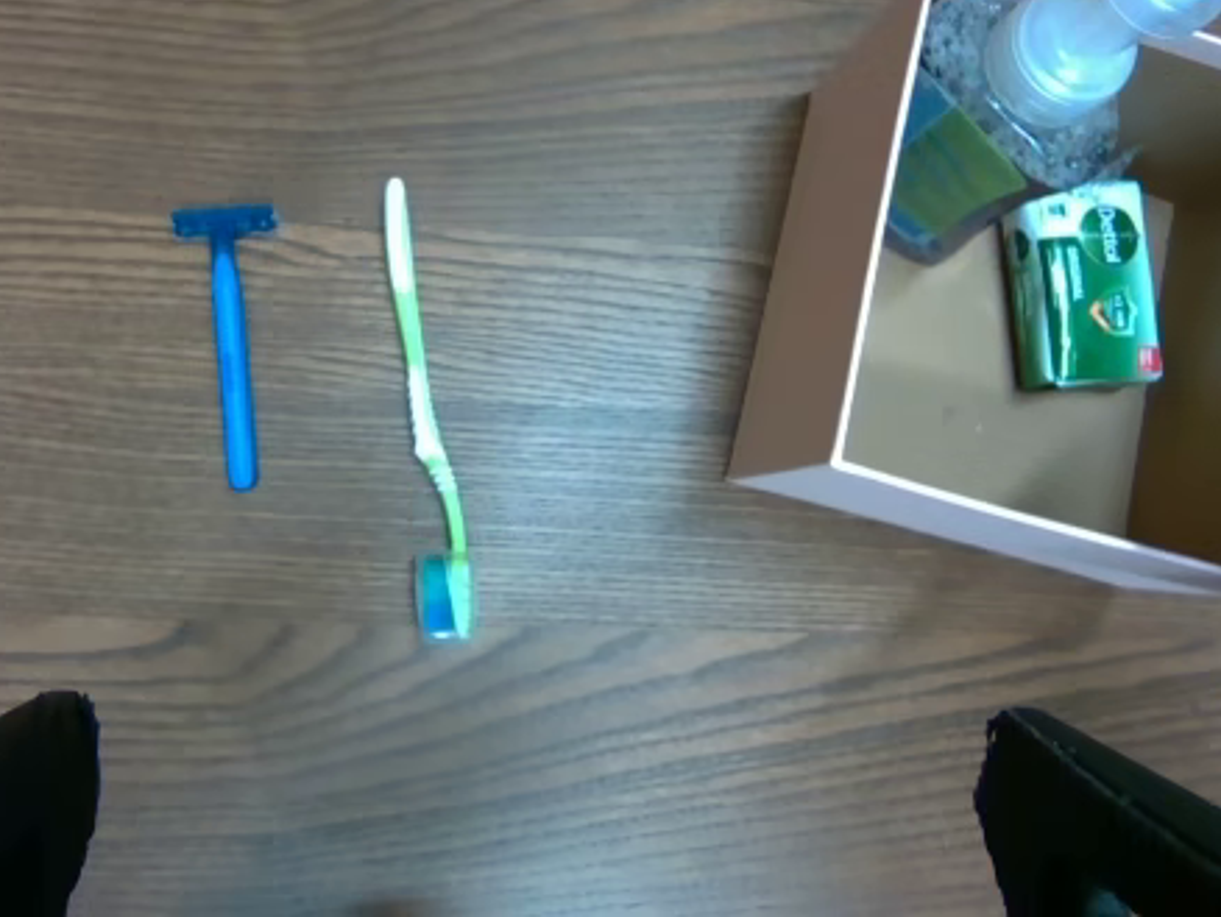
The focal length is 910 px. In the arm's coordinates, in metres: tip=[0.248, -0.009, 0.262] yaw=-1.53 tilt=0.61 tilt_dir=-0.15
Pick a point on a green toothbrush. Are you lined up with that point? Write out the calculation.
Green toothbrush: pixel (444, 569)
Where the gripper would land, going straight down: (451, 596)
Error right in the image ~ -0.004 m
Error up in the image ~ 0.010 m
Image right, in the arm's axes = (cos(yaw), sin(yaw)) = (cos(-1.53), sin(-1.53)) = (0.041, -0.999)
Image up, in the arm's axes = (-sin(yaw), cos(yaw)) = (0.999, 0.041)
Move = error right * image right + error up * image up = -0.004 * (0.041, -0.999) + 0.010 * (0.999, 0.041) = (0.010, 0.004) m
New position = tip + move = (0.248, -0.009) + (0.010, 0.004) = (0.258, -0.005) m
Length of the move = sqrt(0.010**2 + 0.004**2) = 0.011 m
Lined up (within 0.02 m)? 0.011 < 0.02, so yes
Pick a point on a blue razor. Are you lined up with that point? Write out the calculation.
Blue razor: pixel (221, 224)
Where the gripper would land, going straight down: (451, 596)
Error right in the image ~ -0.096 m
Error up in the image ~ 0.147 m
Image right, in the arm's axes = (cos(yaw), sin(yaw)) = (cos(-1.53), sin(-1.53)) = (0.041, -0.999)
Image up, in the arm's axes = (-sin(yaw), cos(yaw)) = (0.999, 0.041)
Move = error right * image right + error up * image up = -0.096 * (0.041, -0.999) + 0.147 * (0.999, 0.041) = (0.143, 0.102) m
New position = tip + move = (0.248, -0.009) + (0.143, 0.102) = (0.391, 0.093) m
Length of the move = sqrt(0.143**2 + 0.102**2) = 0.176 m
Lined up (within 0.02 m)? 0.176 >= 0.02, so no
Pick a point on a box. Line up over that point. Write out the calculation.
Box: pixel (1175, 486)
Where the gripper would land, going straight down: (451, 596)
Error right in the image ~ 0.303 m
Error up in the image ~ 0.046 m
Image right, in the arm's axes = (cos(yaw), sin(yaw)) = (cos(-1.53), sin(-1.53)) = (0.041, -0.999)
Image up, in the arm's axes = (-sin(yaw), cos(yaw)) = (0.999, 0.041)
Move = error right * image right + error up * image up = 0.303 * (0.041, -0.999) + 0.046 * (0.999, 0.041) = (0.058, -0.301) m
New position = tip + move = (0.248, -0.009) + (0.058, -0.301) = (0.306, -0.310) m
Length of the move = sqrt(0.058**2 + (-0.301)**2) = 0.307 m
Lined up before the move (within 0.02 m)? 0.307 >= 0.02, so no
